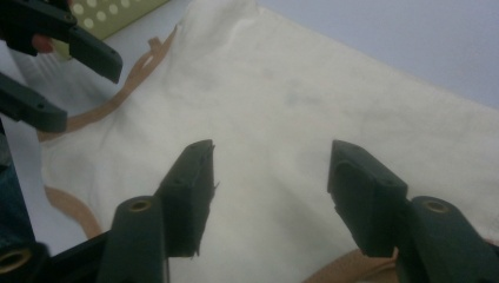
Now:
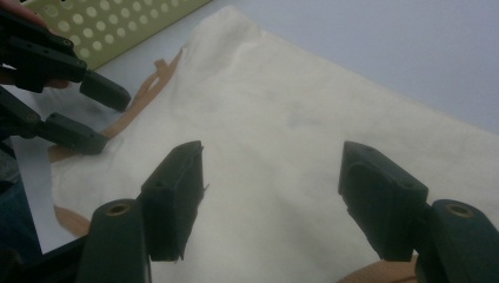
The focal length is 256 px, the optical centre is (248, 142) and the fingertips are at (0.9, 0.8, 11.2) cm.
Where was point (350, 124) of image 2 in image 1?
[349, 102]
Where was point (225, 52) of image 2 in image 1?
[221, 29]
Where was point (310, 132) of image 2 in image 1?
[308, 111]
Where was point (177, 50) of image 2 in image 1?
[171, 27]
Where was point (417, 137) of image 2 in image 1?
[419, 115]
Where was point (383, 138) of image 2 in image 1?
[383, 117]
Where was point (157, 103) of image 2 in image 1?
[150, 81]
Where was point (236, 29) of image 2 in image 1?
[233, 5]
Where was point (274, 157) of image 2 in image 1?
[271, 136]
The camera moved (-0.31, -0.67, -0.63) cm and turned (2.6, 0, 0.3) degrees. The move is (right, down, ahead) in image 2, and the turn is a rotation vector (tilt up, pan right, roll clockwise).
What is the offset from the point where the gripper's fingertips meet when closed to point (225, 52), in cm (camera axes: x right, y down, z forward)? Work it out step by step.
Same point in image 1: (221, 29)
Lens distortion: small
With the camera's turn undone = (221, 29) rotated by (-2.6, 0, -0.3) degrees = (221, 43)
Parallax in y = 43 - 52 = -9 px, too small to triangulate
Depth: about 25.2 cm
Right of the camera = (x - centre x) * depth / focal length = (225 - 248) * 25.2 / 256 = -2.3 cm
Down from the camera = (y - centre y) * depth / focal length = (52 - 142) * 25.2 / 256 = -8.9 cm
From the fingertips = (right, down, depth) - fingertips = (-2.3, -8.9, 25.2) - (0.9, 0.8, 11.2) = (-3.2, -9.7, 14.0) cm
If I closed now, would that point be between the fingertips? no
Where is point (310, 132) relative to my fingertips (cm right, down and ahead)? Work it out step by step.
Same point in image 1: (308, 111)
Lens distortion: small
With the camera's turn undone = (308, 111) rotated by (-2.6, 0, -0.3) degrees = (308, 122)
Parallax in y = 122 - 132 = -10 px
Pixels from centre = 122 - 142 = -20 px
Depth = (focal length * move down - pixels from centre * move ahead) / parallax = (256 * (-0.67) - (-20) * (-0.63)) / (-10) = (-171.52 - 12.6) / (-10) = -184.12 / (-10) = 18.4 cm
Right of the camera = (x - centre x) * depth / focal length = (310 - 248) * 18.4 / 256 = 4.5 cm
Down from the camera = (y - centre y) * depth / focal length = (132 - 142) * 18.4 / 256 = -0.7 cm
From the fingertips = (right, down, depth) - fingertips = (4.5, -0.7, 18.4) - (0.9, 0.8, 11.2) = (3.6, -1.5, 7.2) cm
If I closed now, would that point be between the fingertips? no
